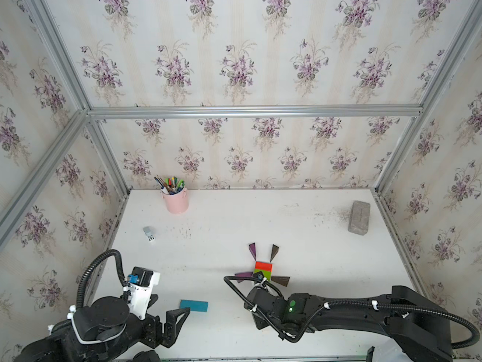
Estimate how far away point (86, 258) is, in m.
0.965
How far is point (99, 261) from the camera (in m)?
0.397
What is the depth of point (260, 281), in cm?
74.1
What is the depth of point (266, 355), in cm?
79.1
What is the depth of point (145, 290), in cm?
50.4
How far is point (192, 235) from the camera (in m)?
1.074
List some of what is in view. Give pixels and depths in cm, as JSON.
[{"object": "red rectangular block", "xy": [259, 265], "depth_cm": 96.1}]
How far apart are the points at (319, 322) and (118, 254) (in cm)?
40.5
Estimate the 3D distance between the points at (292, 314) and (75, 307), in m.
0.414
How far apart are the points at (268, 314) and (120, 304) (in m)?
0.336
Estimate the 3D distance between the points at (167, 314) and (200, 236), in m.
0.570
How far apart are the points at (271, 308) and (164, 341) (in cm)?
24.8
